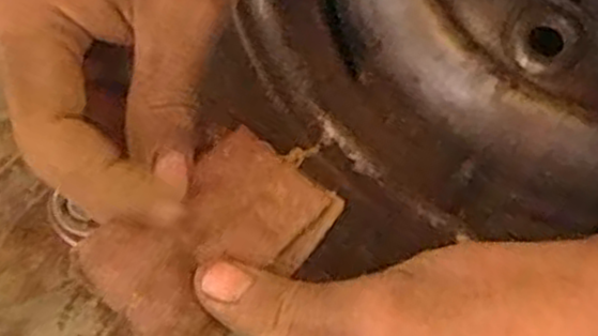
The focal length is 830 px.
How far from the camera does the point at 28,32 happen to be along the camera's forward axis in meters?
0.252

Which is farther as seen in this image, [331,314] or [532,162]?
[532,162]

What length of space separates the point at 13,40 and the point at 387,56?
24.2 centimetres

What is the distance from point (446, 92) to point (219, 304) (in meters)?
0.222

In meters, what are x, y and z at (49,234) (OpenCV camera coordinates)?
(-0.110, 0.030, 0.373)

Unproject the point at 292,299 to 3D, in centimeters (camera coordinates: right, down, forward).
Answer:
(-0.2, 3.9, 24.8)

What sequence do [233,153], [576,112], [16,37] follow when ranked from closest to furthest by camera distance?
[16,37] → [233,153] → [576,112]

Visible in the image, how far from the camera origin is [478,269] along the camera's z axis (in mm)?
231

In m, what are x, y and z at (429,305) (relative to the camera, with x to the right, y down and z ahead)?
(0.035, 0.037, 0.226)

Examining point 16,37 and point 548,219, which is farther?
point 548,219

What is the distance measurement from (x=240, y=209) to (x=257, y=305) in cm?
3.9

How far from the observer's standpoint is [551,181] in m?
0.444

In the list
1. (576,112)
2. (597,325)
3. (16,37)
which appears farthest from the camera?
(576,112)

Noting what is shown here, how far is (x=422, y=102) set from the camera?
446 mm

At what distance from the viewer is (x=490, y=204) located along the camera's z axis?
46.2cm

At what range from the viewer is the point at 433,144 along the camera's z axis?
17.79 inches

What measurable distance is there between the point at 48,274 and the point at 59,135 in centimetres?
13.9

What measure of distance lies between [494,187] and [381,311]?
9.76 inches

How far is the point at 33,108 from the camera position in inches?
9.76

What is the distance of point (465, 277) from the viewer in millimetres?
230

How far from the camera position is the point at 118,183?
25.2 centimetres

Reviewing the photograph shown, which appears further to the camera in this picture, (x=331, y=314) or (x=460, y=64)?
(x=460, y=64)

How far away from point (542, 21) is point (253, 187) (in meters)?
0.238
